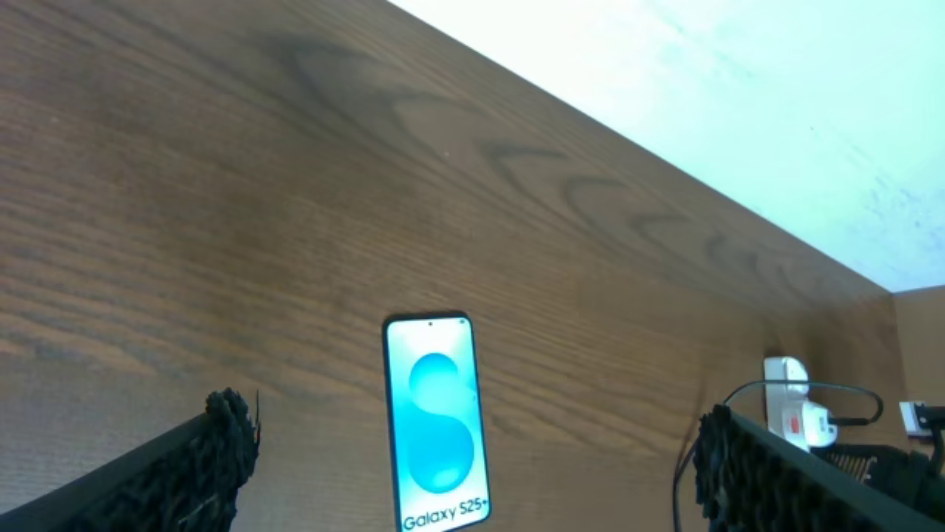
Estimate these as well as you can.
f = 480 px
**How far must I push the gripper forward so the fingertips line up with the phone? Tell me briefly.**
21.0 centimetres in the pointing direction.

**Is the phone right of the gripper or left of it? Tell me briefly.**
Left, I think.

